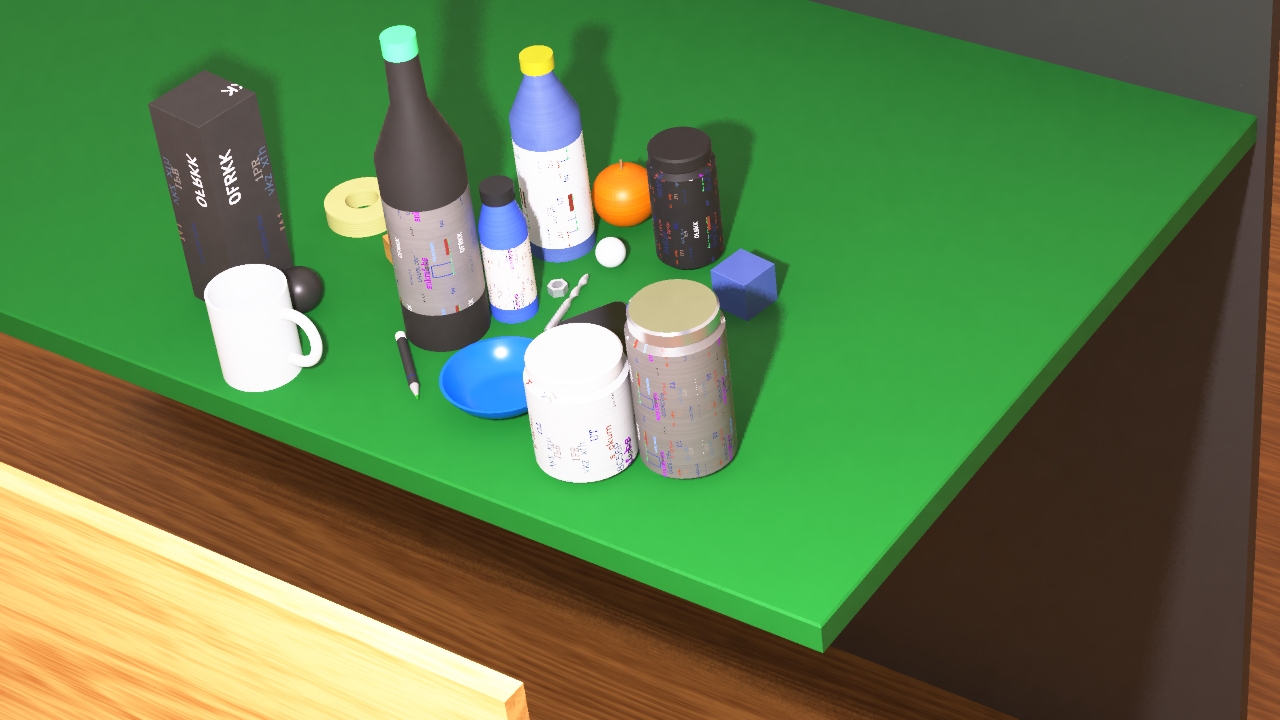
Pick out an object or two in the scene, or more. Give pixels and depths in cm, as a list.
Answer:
- mug [258, 328]: 241.2 cm
- jar [580, 403]: 225.3 cm

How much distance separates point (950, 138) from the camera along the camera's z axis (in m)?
2.657

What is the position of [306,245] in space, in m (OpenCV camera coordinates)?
(-0.310, -0.106, 2.621)

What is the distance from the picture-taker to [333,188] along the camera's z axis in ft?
8.719

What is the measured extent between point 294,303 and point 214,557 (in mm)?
637

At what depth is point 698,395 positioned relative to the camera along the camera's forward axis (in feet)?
7.366

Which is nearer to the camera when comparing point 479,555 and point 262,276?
point 262,276

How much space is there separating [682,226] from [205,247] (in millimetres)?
425

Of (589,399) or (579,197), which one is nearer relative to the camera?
(589,399)

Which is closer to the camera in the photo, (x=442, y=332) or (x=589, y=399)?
(x=589, y=399)

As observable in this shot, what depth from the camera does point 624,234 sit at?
8.482 feet

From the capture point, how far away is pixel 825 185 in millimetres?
2616

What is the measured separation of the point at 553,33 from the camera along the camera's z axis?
2877 millimetres

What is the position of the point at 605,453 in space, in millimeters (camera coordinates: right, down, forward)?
(-28, 76, 2290)

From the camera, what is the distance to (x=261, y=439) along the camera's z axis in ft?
12.772

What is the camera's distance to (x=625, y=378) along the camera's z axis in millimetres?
2273

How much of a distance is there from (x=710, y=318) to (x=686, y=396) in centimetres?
6.8

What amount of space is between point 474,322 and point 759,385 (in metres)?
0.263
